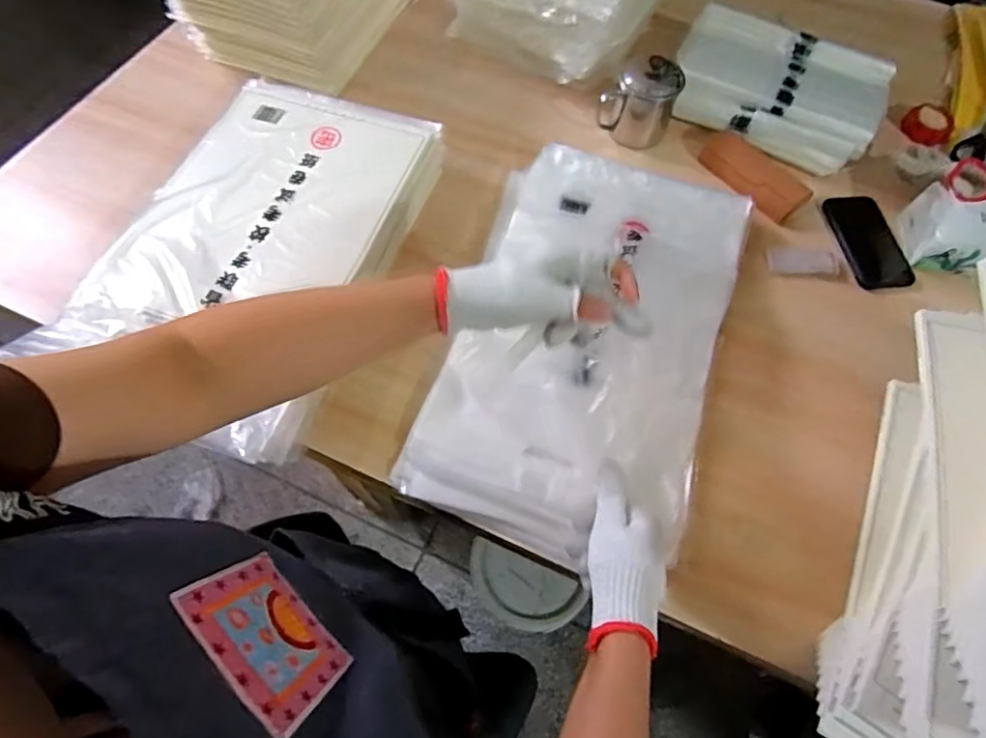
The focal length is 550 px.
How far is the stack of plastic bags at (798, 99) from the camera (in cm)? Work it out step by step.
Edges: (677, 53), (879, 126)
True size across the line of sight ≈ 31.7 cm
Size in pixels = sqrt((879 - 677)^2 + (126 - 53)^2) = 215 px
Depth = focal length * true size / size in pixels = 550 * 31.7 / 215 = 81.1 cm
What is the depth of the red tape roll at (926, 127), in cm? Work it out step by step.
Edges: (899, 125), (953, 125)
True size across the line of sight ≈ 8.3 cm
Size in pixels = 953 - 899 = 54 px
Depth = focal length * true size / size in pixels = 550 * 8.3 / 54 = 84.5 cm
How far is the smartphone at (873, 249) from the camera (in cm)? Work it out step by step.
Edges: (844, 197), (890, 288)
True size across the line of sight ≈ 14.3 cm
Size in pixels = sqrt((890 - 844)^2 + (288 - 197)^2) = 102 px
Depth = focal length * true size / size in pixels = 550 * 14.3 / 102 = 77.1 cm
